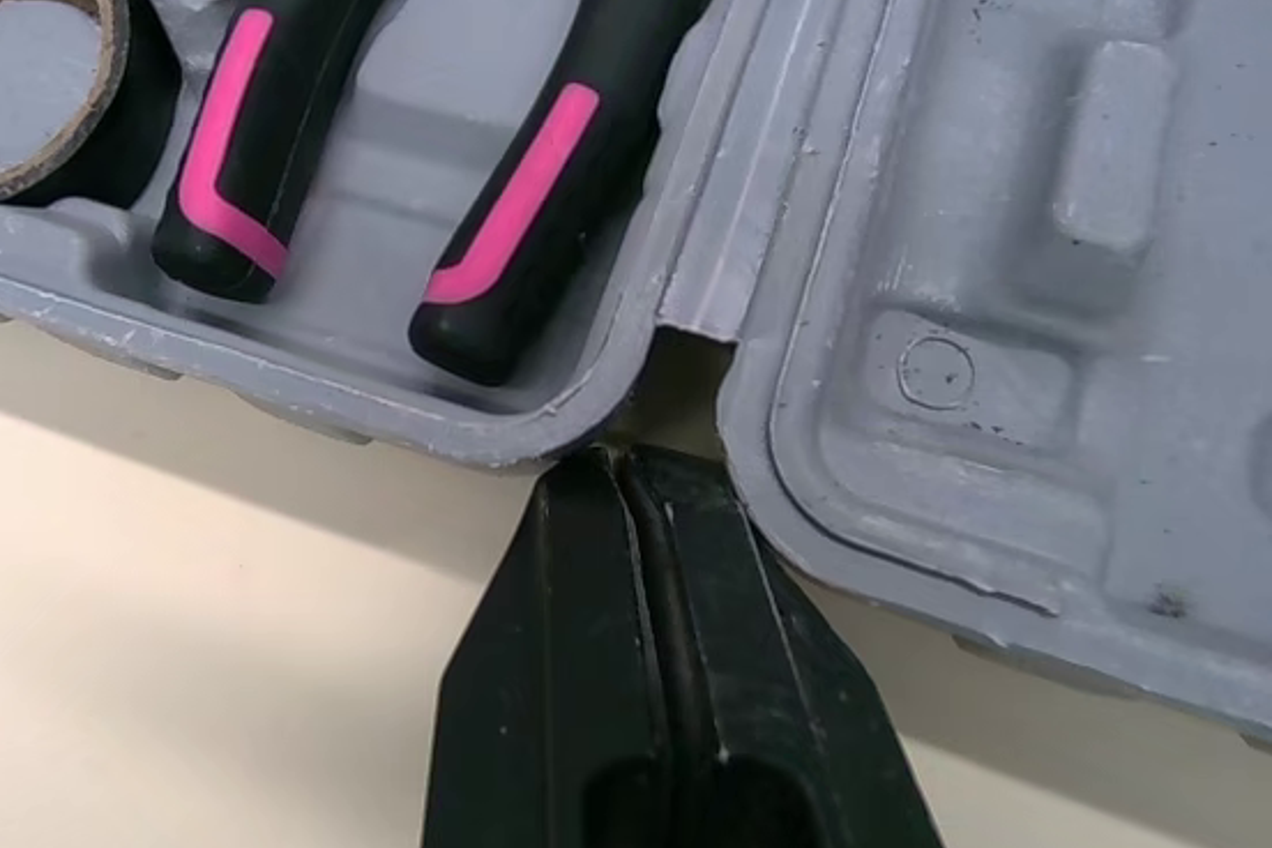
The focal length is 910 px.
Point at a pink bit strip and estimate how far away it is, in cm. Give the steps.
Position in the image: (475, 275)
Edges: (448, 302), (595, 92)
Span in pixels = sqrt((595 - 448)^2 + (302 - 92)^2) = 256 px
True span ≈ 2.7 cm
Distance from the camera = focal length * true span / span in pixels = 910 * 2.7 / 256 = 9.6 cm
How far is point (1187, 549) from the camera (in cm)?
8.7
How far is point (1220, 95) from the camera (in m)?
0.100
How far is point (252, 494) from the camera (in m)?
0.109
